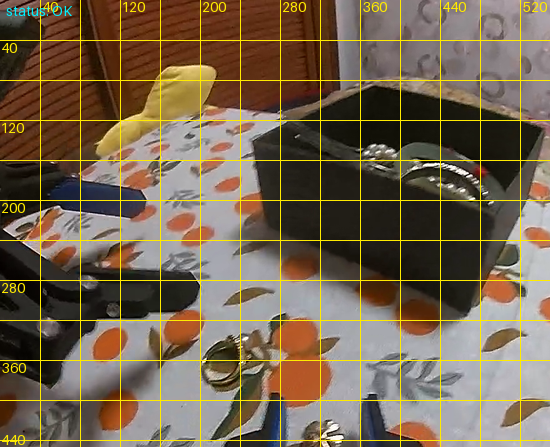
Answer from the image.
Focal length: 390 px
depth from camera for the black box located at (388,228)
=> 16.7 centimetres
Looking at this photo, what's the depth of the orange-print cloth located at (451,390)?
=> 12.8 centimetres
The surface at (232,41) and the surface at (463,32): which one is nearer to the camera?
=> The surface at (232,41)
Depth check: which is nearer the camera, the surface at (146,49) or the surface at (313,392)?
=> The surface at (313,392)
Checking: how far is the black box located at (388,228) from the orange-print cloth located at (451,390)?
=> 7.5 centimetres
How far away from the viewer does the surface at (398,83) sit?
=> 124.9 centimetres
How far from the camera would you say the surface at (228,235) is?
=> 23.6 centimetres
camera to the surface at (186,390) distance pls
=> 14.9 centimetres
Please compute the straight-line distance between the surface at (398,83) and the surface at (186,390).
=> 132.2 centimetres
